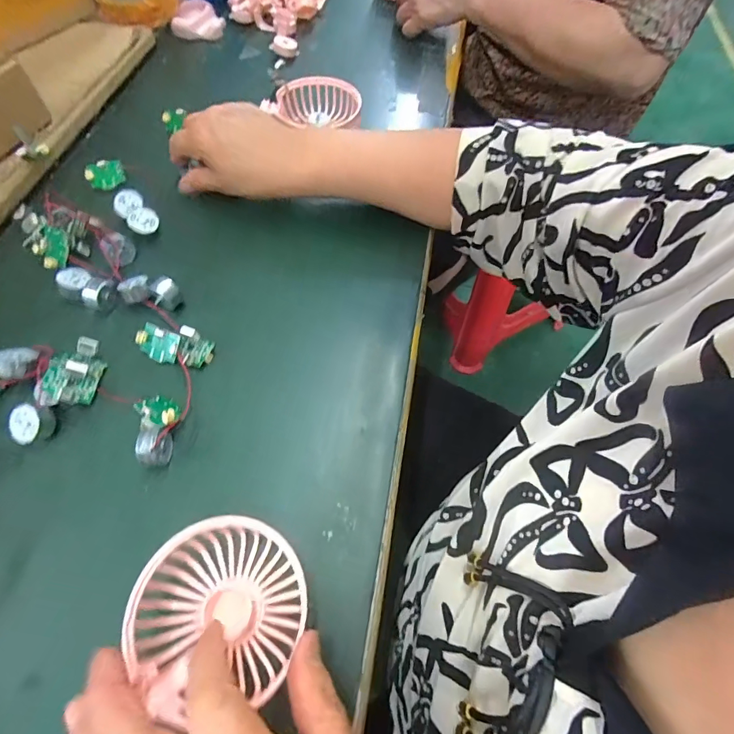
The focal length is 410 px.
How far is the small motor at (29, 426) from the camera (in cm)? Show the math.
Edges: (7, 424), (57, 424)
Actual size ≈ 3.3 cm
Apparent size = 57 - 7 = 50 px
Distance = focal length · actual size / apparent size = 410 · 3.3 / 50 = 27.1 cm
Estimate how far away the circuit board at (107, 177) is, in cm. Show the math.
Edges: (83, 175), (126, 175)
Actual size ≈ 4.0 cm
Apparent size = 126 - 83 = 43 px
Distance = focal length · actual size / apparent size = 410 · 4.0 / 43 = 38.1 cm
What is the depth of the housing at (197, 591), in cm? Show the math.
Edges: (183, 528), (183, 733)
Actual size ≈ 11.1 cm
Apparent size = 733 - 528 = 205 px
Distance = focal length · actual size / apparent size = 410 · 11.1 / 205 = 22.2 cm
